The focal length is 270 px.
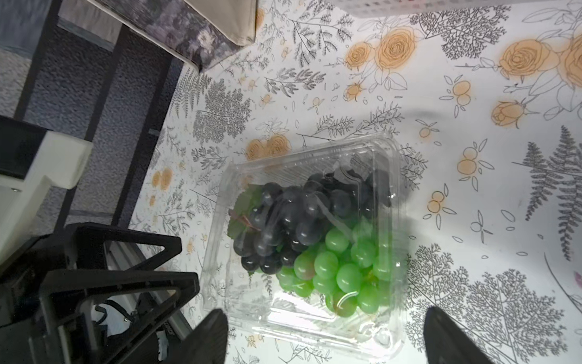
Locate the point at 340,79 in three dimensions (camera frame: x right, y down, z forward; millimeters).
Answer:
(56, -104, 282)

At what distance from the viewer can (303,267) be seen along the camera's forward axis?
0.20 meters

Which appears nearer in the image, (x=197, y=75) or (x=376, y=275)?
(x=376, y=275)

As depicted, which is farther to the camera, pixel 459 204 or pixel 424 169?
pixel 424 169

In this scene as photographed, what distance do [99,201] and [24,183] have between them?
487 mm

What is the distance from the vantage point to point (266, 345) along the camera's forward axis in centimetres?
29.1

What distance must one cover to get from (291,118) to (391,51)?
13.2 centimetres

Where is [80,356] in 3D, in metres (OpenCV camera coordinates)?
(-0.110, 0.086, 0.159)

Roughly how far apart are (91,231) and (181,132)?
317 millimetres

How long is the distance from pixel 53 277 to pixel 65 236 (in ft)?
0.21

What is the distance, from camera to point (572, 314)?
0.454 feet

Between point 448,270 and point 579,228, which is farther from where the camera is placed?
point 448,270

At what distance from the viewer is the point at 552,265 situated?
14.7cm

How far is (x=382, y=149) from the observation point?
22.9 cm

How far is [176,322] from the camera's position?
1.349 feet

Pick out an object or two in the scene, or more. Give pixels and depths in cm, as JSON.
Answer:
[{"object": "clamshell", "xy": [288, 326], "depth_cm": 26.7}]

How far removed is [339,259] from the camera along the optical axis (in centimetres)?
19.4

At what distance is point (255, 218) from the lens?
0.22 m
